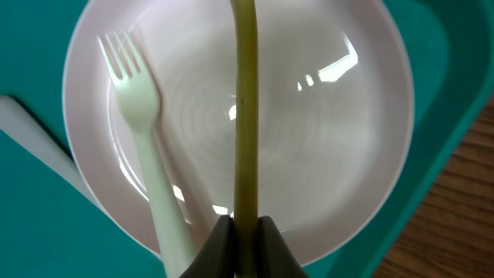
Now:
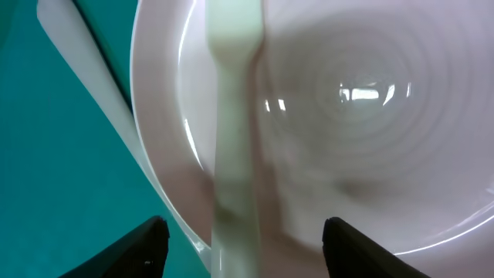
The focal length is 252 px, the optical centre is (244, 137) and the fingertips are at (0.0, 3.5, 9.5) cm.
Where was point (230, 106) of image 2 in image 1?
[147, 156]
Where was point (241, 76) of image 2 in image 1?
[150, 134]
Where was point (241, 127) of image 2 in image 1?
[158, 169]
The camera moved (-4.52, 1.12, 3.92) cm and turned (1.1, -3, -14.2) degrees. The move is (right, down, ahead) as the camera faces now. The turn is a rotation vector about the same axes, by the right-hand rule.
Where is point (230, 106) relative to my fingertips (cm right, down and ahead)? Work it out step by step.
Match in image 1: (147, 156)
Lens distortion: small
With the camera's turn undone = (147, 156) rotated by (-1.1, 3, 14.2) degrees = (159, 138)
Shift in x = 159 - 230 = -71 px
Pixels from centre = 159 - 244 = -85 px
Depth = (focal length · move right - pixels from centre · move ahead) / shift = (252 · (-4.52) - (-85) · 3.92) / (-71) = (-1139.04 - (-333.2)) / (-71) = -805.84 / (-71) = 11.3 cm
Right of the camera = (x - centre x) · depth / focal length = (230 - 244) · 11.3 / 252 = -0.6 cm
Down from the camera = (y - centre y) · depth / focal length = (106 - 137) · 11.3 / 252 = -1.4 cm
From the fingertips = (right, down, depth) - fingertips = (-0.6, -1.4, 11.3) - (0.0, 3.5, 9.5) = (-0.6, -4.9, 1.8) cm
If I closed now, would that point be between the fingertips? no
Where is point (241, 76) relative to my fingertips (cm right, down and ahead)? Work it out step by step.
Match in image 1: (150, 134)
Lens distortion: small
With the camera's turn undone = (150, 134) rotated by (-1.1, 3, 14.2) degrees = (168, 118)
Shift in x = 168 - 241 = -73 px
Pixels from centre = 168 - 244 = -76 px
Depth = (focal length · move right - pixels from centre · move ahead) / shift = (252 · (-4.52) - (-76) · 3.92) / (-73) = (-1139.04 - (-297.92)) / (-73) = -841.12 / (-73) = 11.5 cm
Right of the camera = (x - centre x) · depth / focal length = (241 - 244) · 11.5 / 252 = -0.1 cm
Down from the camera = (y - centre y) · depth / focal length = (76 - 137) · 11.5 / 252 = -2.8 cm
From the fingertips = (right, down, depth) - fingertips = (-0.1, -2.8, 11.5) - (0.0, 3.5, 9.5) = (-0.1, -6.3, 2.0) cm
If I closed now, would that point be between the fingertips? no
